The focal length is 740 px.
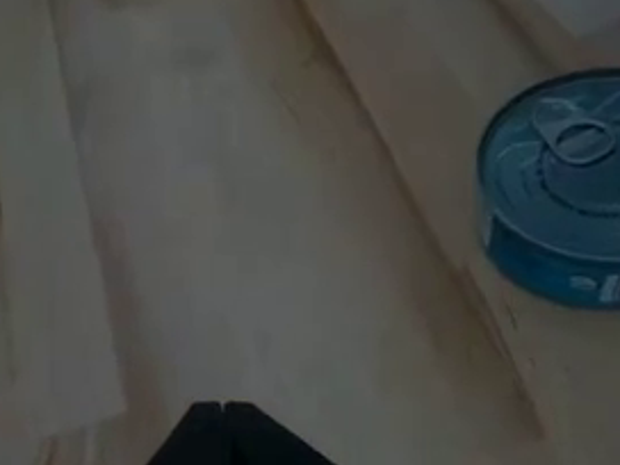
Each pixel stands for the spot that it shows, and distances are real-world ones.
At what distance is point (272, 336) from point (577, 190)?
12.0 cm

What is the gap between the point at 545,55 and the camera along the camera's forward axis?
361mm

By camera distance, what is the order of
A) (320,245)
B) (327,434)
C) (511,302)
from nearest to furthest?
(327,434) → (511,302) → (320,245)

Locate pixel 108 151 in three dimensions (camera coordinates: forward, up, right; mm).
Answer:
(371, 42, -103)

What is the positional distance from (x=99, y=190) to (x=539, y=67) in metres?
0.207

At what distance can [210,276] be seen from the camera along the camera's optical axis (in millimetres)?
317

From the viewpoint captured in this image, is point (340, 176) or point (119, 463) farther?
point (340, 176)

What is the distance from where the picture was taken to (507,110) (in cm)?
30.5

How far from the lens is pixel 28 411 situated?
0.952ft

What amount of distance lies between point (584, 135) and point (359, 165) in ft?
0.292

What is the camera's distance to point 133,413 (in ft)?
0.931

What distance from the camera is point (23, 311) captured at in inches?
12.60

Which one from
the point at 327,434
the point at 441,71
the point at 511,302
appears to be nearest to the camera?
the point at 327,434

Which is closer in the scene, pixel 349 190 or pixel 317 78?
pixel 349 190

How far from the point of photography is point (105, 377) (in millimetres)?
295

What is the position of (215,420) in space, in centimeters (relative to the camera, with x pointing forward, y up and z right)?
(9.4, -2.4, -1.2)

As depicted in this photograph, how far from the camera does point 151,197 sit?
0.348 meters

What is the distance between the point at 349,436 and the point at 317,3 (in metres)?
0.238

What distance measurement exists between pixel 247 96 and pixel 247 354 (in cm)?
14.3

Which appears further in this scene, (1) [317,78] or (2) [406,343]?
(1) [317,78]

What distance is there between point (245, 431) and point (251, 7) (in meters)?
0.360

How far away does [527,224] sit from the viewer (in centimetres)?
27.6

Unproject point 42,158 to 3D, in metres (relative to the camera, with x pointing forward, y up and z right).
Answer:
(0.376, 0.040, -0.141)
